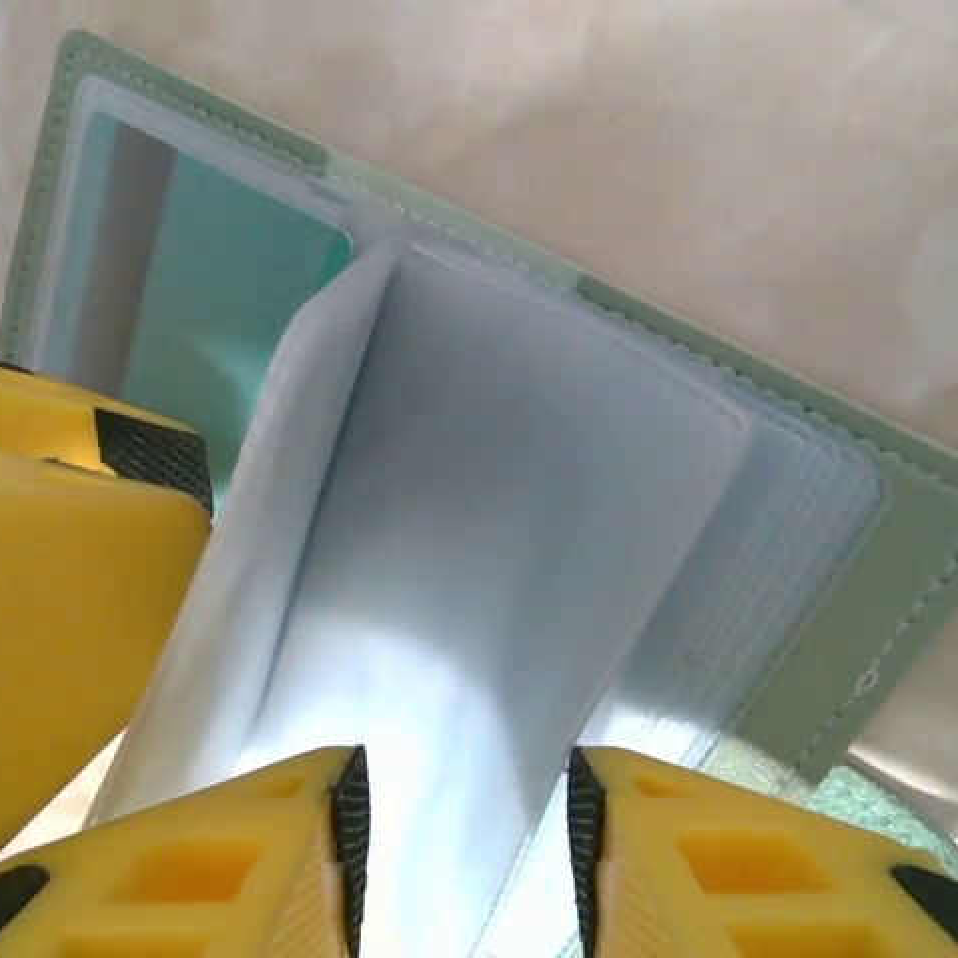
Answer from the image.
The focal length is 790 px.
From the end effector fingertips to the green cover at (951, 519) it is 65 mm.
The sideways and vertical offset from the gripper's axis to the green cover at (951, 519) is 57 mm right and 29 mm up.
